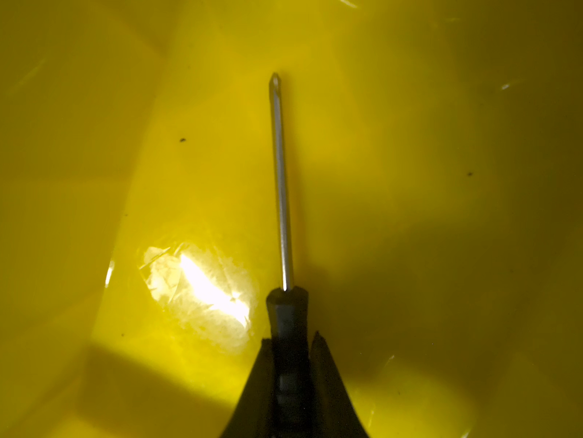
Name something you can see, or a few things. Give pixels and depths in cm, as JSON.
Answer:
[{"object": "screwdriver", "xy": [288, 311], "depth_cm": 8.4}]

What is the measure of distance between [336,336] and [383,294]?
25 mm

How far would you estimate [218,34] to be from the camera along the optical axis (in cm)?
9.0

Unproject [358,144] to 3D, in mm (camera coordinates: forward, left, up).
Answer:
(90, -25, 26)

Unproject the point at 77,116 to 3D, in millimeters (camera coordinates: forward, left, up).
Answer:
(74, 63, 28)

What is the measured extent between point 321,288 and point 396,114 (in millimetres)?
67

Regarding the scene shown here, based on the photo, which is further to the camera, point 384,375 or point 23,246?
point 384,375

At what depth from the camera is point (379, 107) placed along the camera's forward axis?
88 millimetres

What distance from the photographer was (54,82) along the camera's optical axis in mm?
66

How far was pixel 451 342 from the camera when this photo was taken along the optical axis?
95mm

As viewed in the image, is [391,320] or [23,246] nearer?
[23,246]

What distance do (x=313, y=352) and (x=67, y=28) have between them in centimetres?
11.4

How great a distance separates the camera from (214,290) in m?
0.102

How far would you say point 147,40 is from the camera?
8.5cm

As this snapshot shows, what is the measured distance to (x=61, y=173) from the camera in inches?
2.96

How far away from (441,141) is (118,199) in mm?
123

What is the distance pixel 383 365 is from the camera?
0.325ft
